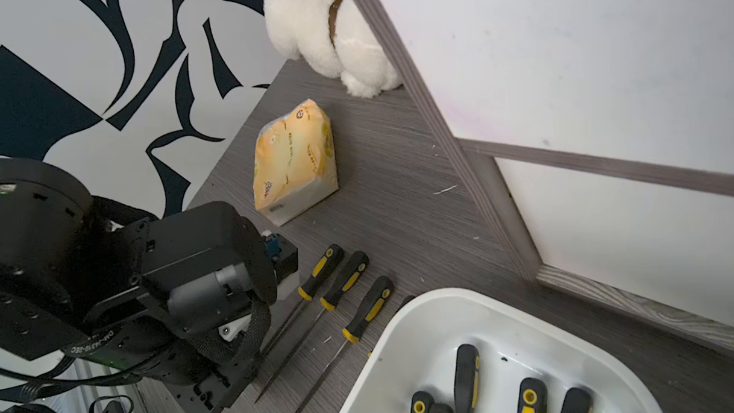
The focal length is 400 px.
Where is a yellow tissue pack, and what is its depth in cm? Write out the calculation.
Position in the image: (296, 176)
Endpoints: (253, 188), (332, 138)
Span in the image = √((332 − 253)² + (188 − 138)²) = 93 px
Real span ≈ 11.1 cm
Depth = focal length × real span / span in the image = 400 × 11.1 / 93 = 47.7 cm
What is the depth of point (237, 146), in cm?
65.7
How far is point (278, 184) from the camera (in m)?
0.474
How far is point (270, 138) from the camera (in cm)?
53.0
